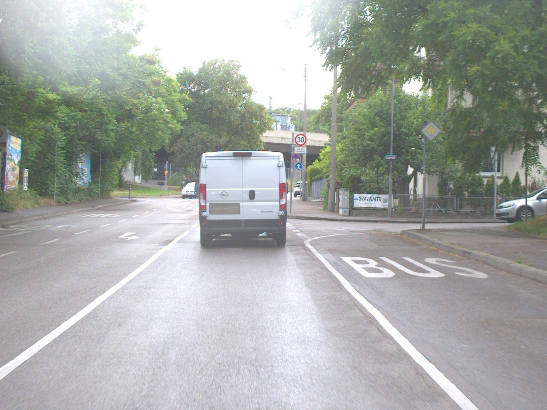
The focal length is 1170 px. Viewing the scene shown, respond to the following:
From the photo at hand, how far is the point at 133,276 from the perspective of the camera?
61.2ft

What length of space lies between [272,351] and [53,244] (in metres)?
18.6

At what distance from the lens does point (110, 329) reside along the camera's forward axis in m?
12.0

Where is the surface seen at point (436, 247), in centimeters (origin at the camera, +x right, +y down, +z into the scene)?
(391, 101, 2805)

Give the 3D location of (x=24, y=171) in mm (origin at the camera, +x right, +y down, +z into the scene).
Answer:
(-11332, -1533, 53326)

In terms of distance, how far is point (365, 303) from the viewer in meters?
14.9

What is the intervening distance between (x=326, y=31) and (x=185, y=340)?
2395 centimetres

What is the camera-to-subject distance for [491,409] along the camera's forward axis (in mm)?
8098

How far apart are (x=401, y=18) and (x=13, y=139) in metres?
21.0

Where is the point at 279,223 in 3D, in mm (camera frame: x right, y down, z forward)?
(123, 421, 26192)

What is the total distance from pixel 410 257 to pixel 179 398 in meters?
15.8

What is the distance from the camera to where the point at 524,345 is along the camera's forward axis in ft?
36.8

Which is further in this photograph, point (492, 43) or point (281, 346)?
point (492, 43)

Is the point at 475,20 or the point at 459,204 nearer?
the point at 475,20

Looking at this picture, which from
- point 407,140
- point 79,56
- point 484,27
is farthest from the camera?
point 407,140

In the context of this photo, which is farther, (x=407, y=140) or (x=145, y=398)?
(x=407, y=140)

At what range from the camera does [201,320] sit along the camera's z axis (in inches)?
510

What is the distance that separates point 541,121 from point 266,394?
26128mm

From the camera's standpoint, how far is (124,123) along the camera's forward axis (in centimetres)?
6893

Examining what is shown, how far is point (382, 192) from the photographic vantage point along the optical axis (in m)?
57.3

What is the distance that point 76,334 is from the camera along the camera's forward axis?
38.5 feet

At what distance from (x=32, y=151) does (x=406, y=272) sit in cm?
3775

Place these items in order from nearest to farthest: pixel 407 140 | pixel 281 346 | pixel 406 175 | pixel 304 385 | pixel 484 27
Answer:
pixel 304 385 → pixel 281 346 → pixel 484 27 → pixel 407 140 → pixel 406 175
